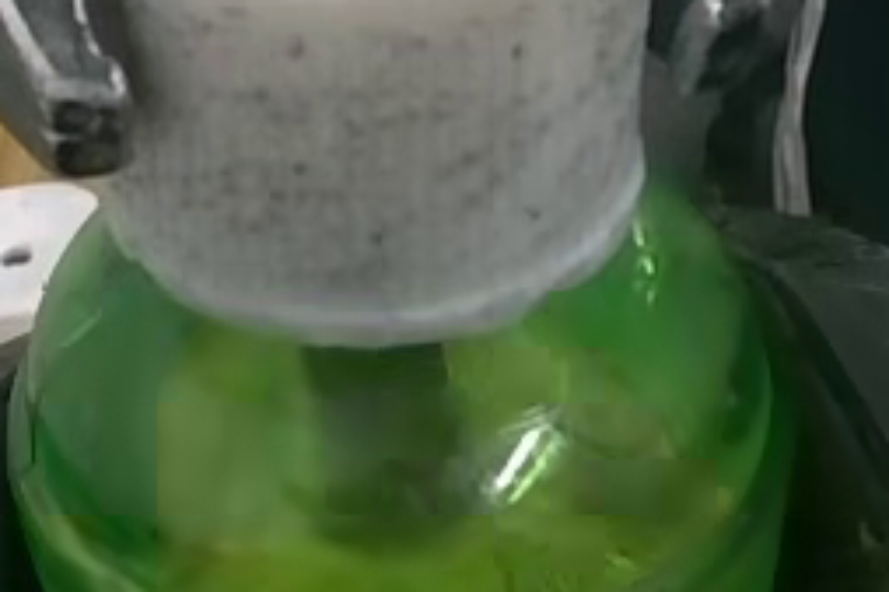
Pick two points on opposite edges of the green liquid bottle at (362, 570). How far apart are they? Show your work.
Real size ≈ 3.8 cm
Opposite edges: (46, 589), (773, 547)
Size in the image = sqrt((773 - 46)^2 + (589 - 547)^2) = 728 px
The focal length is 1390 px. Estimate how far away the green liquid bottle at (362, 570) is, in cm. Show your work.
Distance = focal length * real size / size in the image = 1390 * 3.8 / 728 = 7.3 cm
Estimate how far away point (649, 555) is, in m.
0.068
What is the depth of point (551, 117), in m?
0.059
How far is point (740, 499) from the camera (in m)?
0.070
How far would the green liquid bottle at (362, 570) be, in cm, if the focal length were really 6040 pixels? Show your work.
Distance = focal length * real size / size in the image = 6040 * 3.8 / 728 = 31.5 cm
